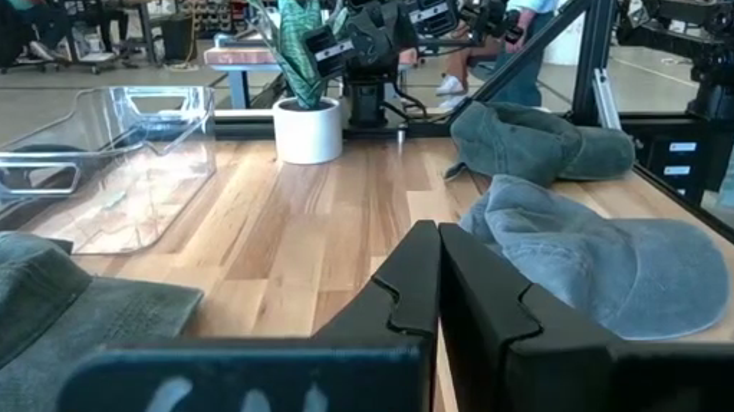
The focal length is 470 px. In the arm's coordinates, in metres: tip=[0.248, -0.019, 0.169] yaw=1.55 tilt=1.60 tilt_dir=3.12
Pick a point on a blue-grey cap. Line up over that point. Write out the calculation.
Blue-grey cap: at (601, 261)
Where the gripper would land: below the picture
Error right in the picture: about 0.142 m
Error up in the picture: about 0.215 m
Picture right, in the arm's axes = (cos(yaw), sin(yaw)) = (cos(1.55), sin(1.55)) = (0.021, 1.000)
Picture up, in the arm's axes = (-sin(yaw), cos(yaw)) = (-1.000, 0.021)
Move = error right * picture right + error up * picture up = 0.142 * (0.021, 1.000) + 0.215 * (-1.000, 0.021) = (-0.212, 0.147) m
Goal = tip + move = (0.248, -0.019) + (-0.212, 0.147) = (0.036, 0.128) m
Distance to move = sqrt((-0.212)^2 + 0.147^2) = 0.258 m
Lined up before moving (within 0.02 m)? 0.258 >= 0.02, so no
